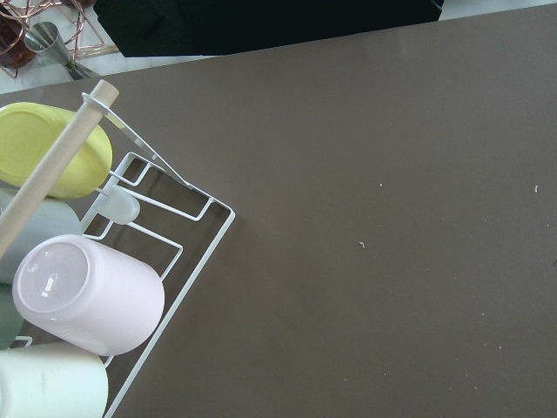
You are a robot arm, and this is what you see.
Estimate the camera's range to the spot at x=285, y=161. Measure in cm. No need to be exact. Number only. 42
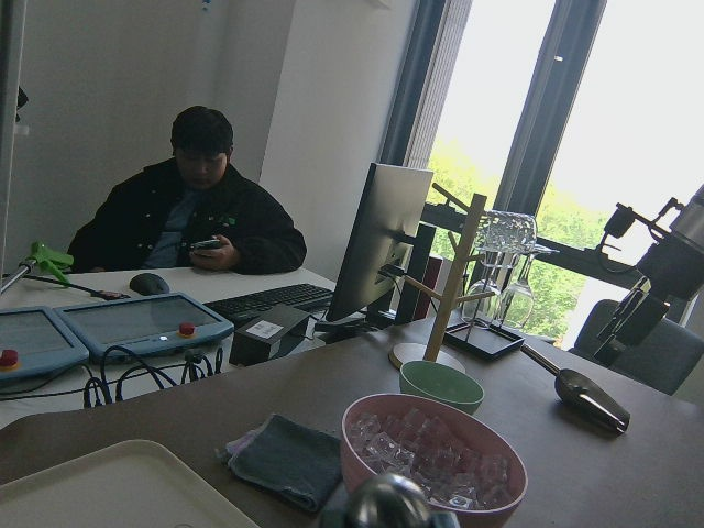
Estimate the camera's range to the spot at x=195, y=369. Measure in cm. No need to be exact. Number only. 84
